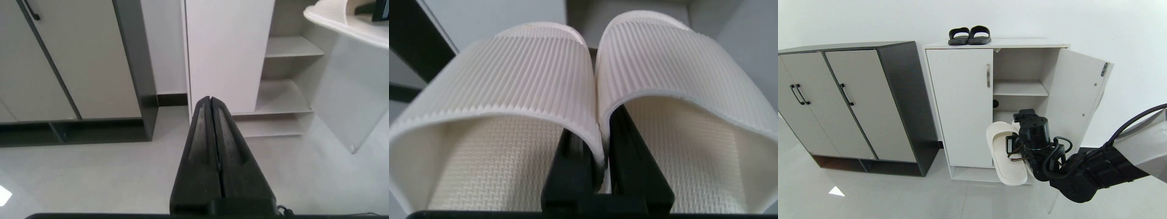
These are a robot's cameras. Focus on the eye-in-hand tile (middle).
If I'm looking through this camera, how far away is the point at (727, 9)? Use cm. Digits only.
48.0
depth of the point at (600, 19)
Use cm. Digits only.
47.7
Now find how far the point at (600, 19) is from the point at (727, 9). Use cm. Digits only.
31.2
